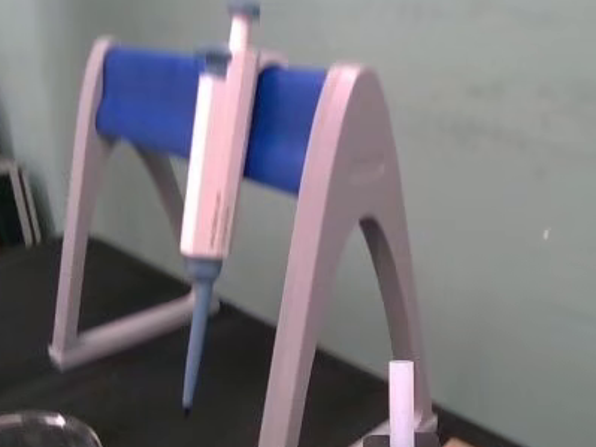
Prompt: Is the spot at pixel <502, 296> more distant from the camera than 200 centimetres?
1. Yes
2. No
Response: 2

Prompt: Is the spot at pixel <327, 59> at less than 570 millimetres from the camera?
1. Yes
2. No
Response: 2

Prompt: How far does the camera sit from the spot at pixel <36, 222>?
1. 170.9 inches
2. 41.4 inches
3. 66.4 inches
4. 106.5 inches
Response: 3

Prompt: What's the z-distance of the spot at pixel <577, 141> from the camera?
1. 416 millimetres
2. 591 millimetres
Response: 2

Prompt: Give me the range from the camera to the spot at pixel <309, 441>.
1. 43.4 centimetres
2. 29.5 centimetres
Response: 1

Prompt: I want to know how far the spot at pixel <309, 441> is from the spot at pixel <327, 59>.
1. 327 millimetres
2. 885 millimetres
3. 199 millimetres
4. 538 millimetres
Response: 4

